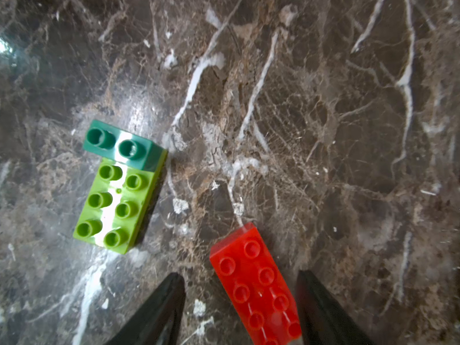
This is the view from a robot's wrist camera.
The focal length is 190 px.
In the image seen by the wrist camera, must the arm shift upward or downward to aim at the wide red brick at (255, 286)? -> Down.
the lime-green brick at (114, 205) less than 5.7 centimeters from the end effector fingertips -> No.
What is the remaining forward travel for the fingers to reach the dark-green brick at (120, 146)? -> Around 2.9 centimeters.
fingertips to the wide red brick at (255, 286), forward component along the gripper's pointing direction only? -> Around 0.8 centimeters.
Distance and direction, both horizontal and vertical, from the gripper's aim to the dark-green brick at (120, 146)? -> 6.1 centimeters left, 5.5 centimeters up.
